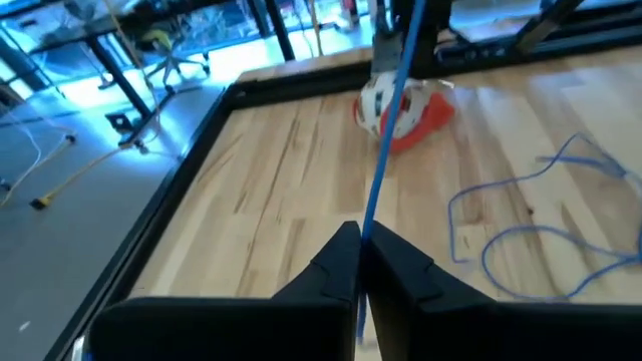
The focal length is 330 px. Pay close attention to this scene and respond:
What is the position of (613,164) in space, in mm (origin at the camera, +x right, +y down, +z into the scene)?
(301, -19, 333)

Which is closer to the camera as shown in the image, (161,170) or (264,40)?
(161,170)

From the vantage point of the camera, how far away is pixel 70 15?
2.062 metres

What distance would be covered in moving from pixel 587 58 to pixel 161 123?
8.956 ft

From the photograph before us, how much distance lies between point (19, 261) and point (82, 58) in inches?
98.62

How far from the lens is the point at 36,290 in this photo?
1.594 meters

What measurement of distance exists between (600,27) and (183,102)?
284.2 centimetres

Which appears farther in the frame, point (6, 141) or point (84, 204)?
point (6, 141)

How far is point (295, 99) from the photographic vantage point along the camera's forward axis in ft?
1.971

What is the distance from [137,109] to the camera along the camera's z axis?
104.72 inches

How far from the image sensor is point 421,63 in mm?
527

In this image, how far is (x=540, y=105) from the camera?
424 millimetres

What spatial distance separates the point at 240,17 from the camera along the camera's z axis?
326.0 centimetres

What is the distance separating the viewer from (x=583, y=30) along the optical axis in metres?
0.488

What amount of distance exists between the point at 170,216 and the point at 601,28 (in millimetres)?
691

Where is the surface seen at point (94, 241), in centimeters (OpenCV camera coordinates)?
(-125.1, 31.5, 175.3)

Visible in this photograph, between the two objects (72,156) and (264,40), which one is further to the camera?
(264,40)

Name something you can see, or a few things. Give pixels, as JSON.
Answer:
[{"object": "thin blue cord", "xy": [388, 132]}]
